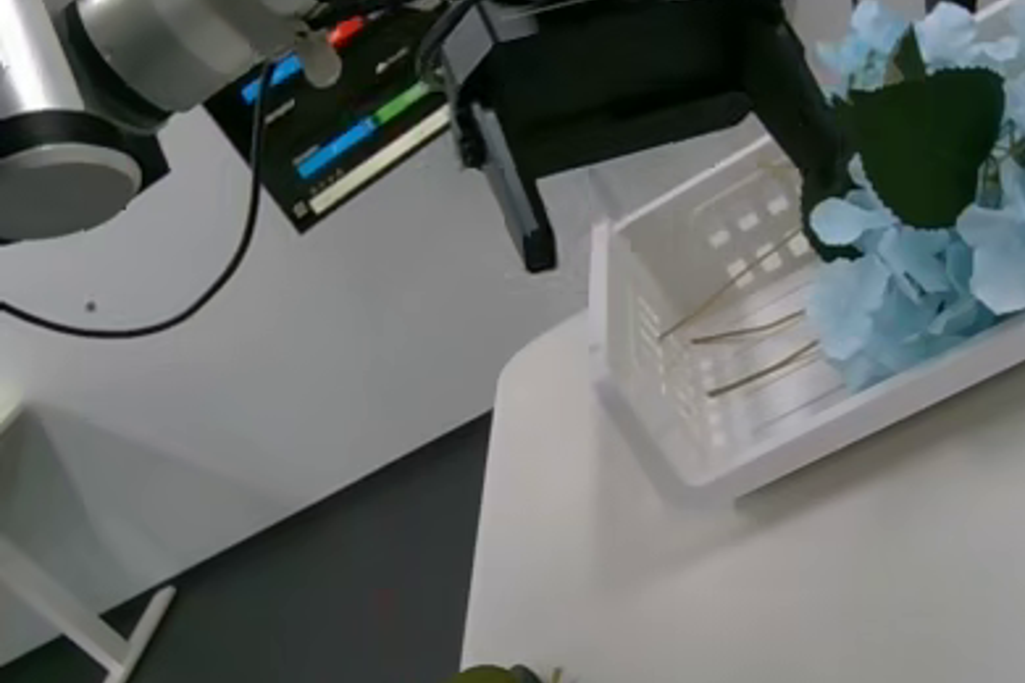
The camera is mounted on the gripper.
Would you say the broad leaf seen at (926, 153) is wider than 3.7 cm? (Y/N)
Y
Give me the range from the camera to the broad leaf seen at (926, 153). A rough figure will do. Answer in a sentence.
Measured from the camera, the broad leaf seen at (926, 153) is 50 cm away.
